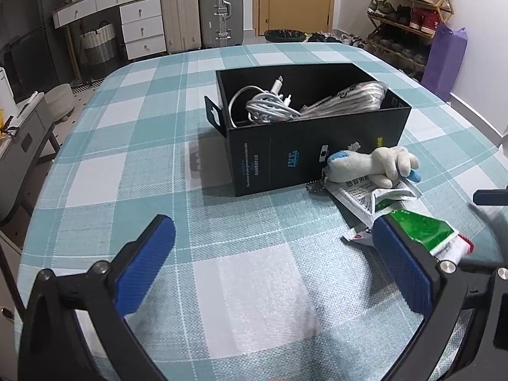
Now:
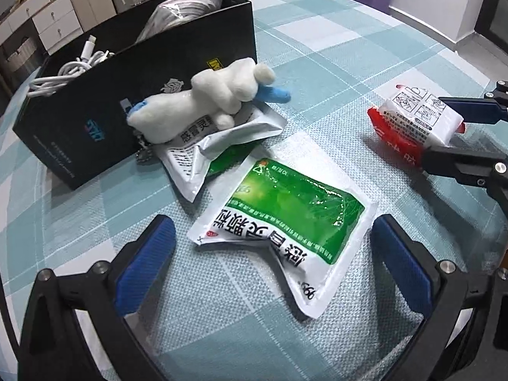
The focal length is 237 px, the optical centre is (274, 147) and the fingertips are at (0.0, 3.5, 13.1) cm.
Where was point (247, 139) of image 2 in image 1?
[397, 198]
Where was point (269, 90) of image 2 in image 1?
[413, 169]
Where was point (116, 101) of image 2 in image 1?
[320, 144]
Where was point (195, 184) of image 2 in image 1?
[372, 216]
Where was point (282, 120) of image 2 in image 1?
[417, 192]
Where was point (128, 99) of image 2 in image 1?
[328, 146]
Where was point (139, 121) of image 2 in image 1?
[341, 166]
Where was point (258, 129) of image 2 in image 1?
[405, 193]
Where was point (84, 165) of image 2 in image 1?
[264, 180]
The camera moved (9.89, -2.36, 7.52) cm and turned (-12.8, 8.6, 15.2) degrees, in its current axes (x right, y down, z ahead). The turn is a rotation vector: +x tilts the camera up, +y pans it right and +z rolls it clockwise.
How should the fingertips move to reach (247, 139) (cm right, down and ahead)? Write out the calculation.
Match in image 1: (397, 198)
Lens distortion: too large to triangulate
Estimated depth ≈ 13.3 cm
Right of the camera = (x − centre x) × depth / focal length = (247 − 274) × 13.3 / 237 = -1.5 cm
Down from the camera = (y − centre y) × depth / focal length = (139 − 147) × 13.3 / 237 = -0.4 cm
Offset = (right, down, depth) − fingertips = (-1.5, -0.4, 13.3) − (0.0, 3.5, 13.1) = (-1.5, -3.9, 0.2) cm
Between the fingers? no
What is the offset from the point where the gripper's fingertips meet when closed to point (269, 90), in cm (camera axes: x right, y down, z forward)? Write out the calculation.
Match in image 1: (413, 169)
Lens distortion: too large to triangulate
Estimated depth ≈ 13.7 cm
Right of the camera = (x − centre x) × depth / focal length = (269 − 274) × 13.7 / 237 = -0.3 cm
Down from the camera = (y − centre y) × depth / focal length = (90 − 147) × 13.7 / 237 = -3.3 cm
Offset = (right, down, depth) − fingertips = (-0.3, -3.3, 13.7) − (0.0, 3.5, 13.1) = (-0.3, -6.8, 0.6) cm
Between the fingers? no
